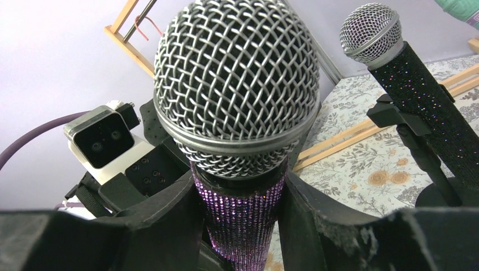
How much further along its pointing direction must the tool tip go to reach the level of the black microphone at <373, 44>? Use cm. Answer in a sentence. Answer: The black microphone at <373, 44> lies ahead of the gripper tips, along the gripper axis, by 11.6 centimetres.
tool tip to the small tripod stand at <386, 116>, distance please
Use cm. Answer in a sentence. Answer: From the end effector fingertips to the small tripod stand at <386, 116> it is 22.6 centimetres.
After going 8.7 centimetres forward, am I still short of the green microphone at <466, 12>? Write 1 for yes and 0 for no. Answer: 1
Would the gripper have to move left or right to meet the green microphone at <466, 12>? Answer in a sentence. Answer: To center on the green microphone at <466, 12>, the arm must translate right.
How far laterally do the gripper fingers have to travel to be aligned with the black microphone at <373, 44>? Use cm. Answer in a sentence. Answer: Laterally, the black microphone at <373, 44> lies away from the gripper tips by 11.6 centimetres to the right.
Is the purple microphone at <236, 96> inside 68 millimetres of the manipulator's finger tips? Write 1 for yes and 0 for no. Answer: 0
